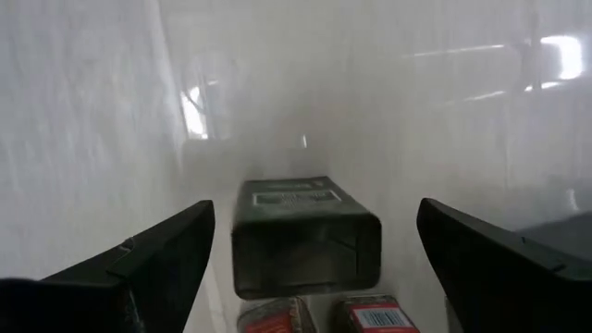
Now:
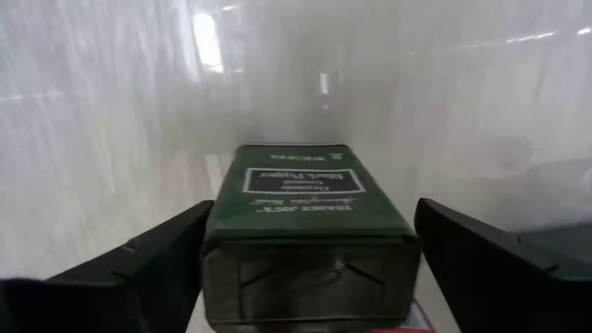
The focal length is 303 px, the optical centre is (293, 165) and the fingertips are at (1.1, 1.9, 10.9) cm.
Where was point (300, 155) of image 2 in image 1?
[291, 184]
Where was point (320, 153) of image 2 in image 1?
[306, 182]
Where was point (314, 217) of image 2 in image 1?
[305, 212]
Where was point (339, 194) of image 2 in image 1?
[322, 202]
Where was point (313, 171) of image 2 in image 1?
[302, 192]
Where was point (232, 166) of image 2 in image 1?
[242, 193]
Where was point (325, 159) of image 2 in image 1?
[310, 186]
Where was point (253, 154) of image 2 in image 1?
[256, 186]
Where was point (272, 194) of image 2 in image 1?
[274, 205]
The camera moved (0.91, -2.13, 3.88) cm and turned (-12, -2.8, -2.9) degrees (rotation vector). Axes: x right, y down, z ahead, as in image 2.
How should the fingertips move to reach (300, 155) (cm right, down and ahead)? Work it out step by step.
Same point in image 1: (291, 184)
Lens distortion: small
Corrected for the turn = (291, 184) rotated by (12, 2.8, 2.9) degrees = (307, 120)
Shift in y = 120 - 155 = -35 px
Pixels from centre = 120 - 165 = -45 px
Depth = (focal length * move down - pixels from centre * move ahead) / shift = (303 * (-2.13) - (-45) * 3.88) / (-35) = (-645.39 - (-174.6)) / (-35) = -470.79 / (-35) = 13.5 cm
Right of the camera = (x - centre x) * depth / focal length = (300 - 293) * 13.5 / 303 = 0.3 cm
Down from the camera = (y - centre y) * depth / focal length = (155 - 165) * 13.5 / 303 = -0.4 cm
From the fingertips = (right, down, depth) - fingertips = (0.3, -0.4, 13.5) - (1.1, 1.9, 10.9) = (-0.8, -2.3, 2.6) cm
Between the fingers? no
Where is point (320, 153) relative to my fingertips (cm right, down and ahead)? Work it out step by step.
Same point in image 1: (306, 182)
Lens distortion: small
Corrected for the turn = (306, 182) rotated by (12, 2.8, 2.9) degrees = (322, 119)
Shift in y = 119 - 153 = -34 px
Pixels from centre = 119 - 165 = -46 px
Depth = (focal length * move down - pixels from centre * move ahead) / shift = (303 * (-2.13) - (-46) * 3.88) / (-34) = (-645.39 - (-178.48)) / (-34) = -466.91 / (-34) = 13.7 cm
Right of the camera = (x - centre x) * depth / focal length = (320 - 293) * 13.7 / 303 = 1.2 cm
Down from the camera = (y - centre y) * depth / focal length = (153 - 165) * 13.7 / 303 = -0.5 cm
From the fingertips = (right, down, depth) - fingertips = (1.2, -0.5, 13.7) - (1.1, 1.9, 10.9) = (0.1, -2.4, 2.8) cm
Between the fingers? no
